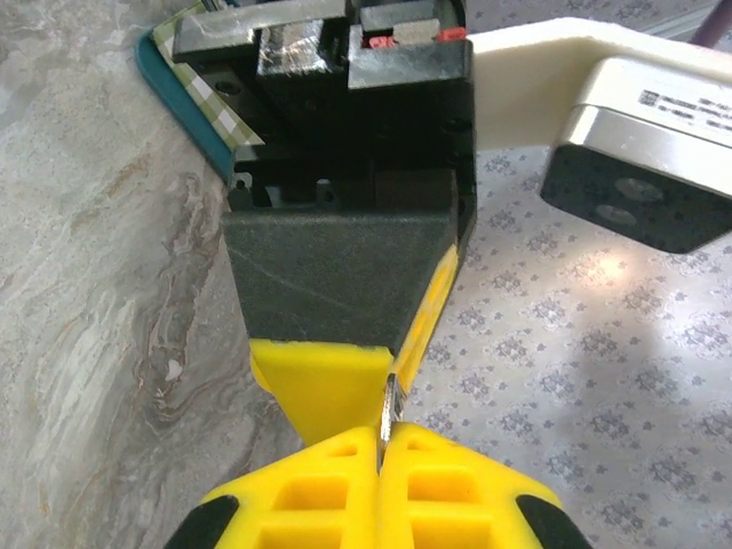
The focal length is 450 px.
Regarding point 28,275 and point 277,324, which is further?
point 28,275

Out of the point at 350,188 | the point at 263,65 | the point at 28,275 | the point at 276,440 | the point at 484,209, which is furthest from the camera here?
the point at 484,209

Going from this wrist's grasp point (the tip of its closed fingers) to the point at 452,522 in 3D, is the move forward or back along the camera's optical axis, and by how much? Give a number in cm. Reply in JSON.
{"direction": "back", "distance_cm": 3.5}

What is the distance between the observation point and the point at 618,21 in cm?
71.5

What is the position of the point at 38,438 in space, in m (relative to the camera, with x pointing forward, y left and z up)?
(0.353, 0.263, -0.131)

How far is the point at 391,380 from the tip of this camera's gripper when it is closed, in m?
0.015

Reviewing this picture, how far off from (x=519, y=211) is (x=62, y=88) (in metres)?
0.676

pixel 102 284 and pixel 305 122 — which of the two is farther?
pixel 102 284

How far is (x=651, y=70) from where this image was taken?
0.095m

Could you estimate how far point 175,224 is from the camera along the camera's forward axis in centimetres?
49.1

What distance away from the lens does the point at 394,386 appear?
0.343 feet

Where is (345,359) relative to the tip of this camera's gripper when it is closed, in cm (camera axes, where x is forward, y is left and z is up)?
(0.7, 0.6, 1.6)

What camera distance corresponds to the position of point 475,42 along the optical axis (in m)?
0.105

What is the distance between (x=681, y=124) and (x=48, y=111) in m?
0.479

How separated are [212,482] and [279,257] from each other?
459 mm

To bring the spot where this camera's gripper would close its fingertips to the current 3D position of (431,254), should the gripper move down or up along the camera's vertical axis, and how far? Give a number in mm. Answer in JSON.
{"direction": "up", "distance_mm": 40}

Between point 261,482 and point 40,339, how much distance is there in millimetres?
391

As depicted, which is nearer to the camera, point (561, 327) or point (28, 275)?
point (28, 275)

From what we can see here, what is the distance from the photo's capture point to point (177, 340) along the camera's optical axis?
0.472 metres

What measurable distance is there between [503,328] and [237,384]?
0.443 metres

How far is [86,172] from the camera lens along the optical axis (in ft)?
1.365

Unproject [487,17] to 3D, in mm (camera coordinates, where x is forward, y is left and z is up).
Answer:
(718, -195, 417)

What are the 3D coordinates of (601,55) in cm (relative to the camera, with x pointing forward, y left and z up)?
(9.9, -5.2, 4.9)

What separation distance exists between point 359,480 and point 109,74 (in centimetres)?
52.1

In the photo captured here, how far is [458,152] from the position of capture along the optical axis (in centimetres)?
10.6

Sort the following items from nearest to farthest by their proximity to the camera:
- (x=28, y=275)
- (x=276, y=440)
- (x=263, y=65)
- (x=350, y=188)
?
(x=263, y=65) → (x=350, y=188) → (x=28, y=275) → (x=276, y=440)

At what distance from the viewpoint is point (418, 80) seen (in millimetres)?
83
